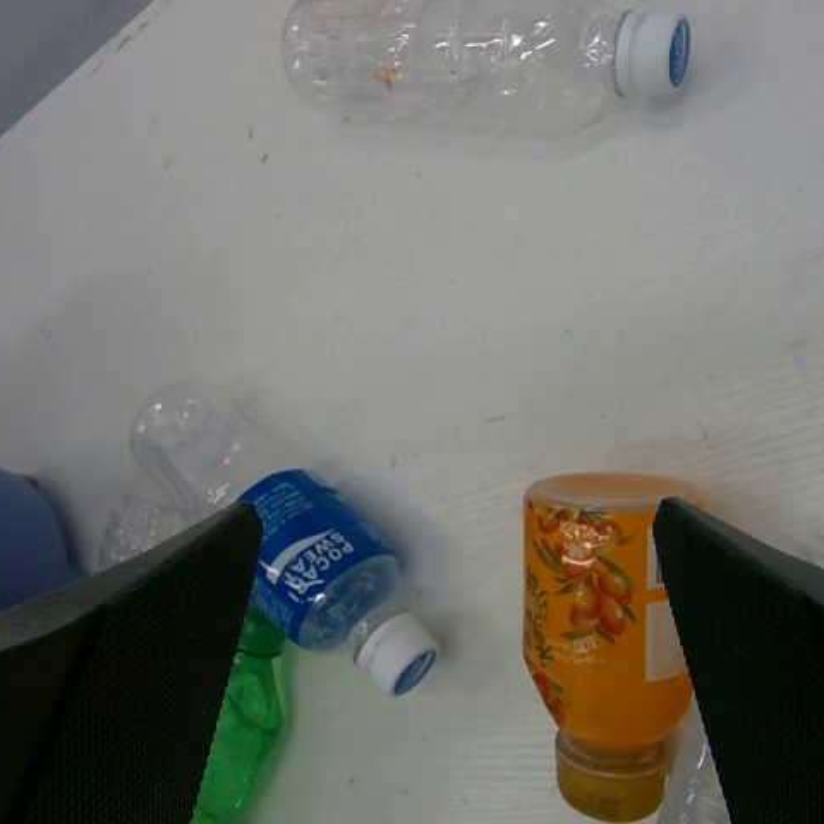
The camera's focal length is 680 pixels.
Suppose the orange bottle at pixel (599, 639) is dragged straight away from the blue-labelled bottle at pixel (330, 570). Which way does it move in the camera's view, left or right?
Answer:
Right.
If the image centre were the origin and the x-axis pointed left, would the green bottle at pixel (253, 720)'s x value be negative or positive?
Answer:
Positive.
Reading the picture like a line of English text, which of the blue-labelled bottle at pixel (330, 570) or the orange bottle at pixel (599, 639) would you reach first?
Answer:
The blue-labelled bottle.
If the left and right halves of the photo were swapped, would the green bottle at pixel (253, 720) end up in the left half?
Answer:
No.
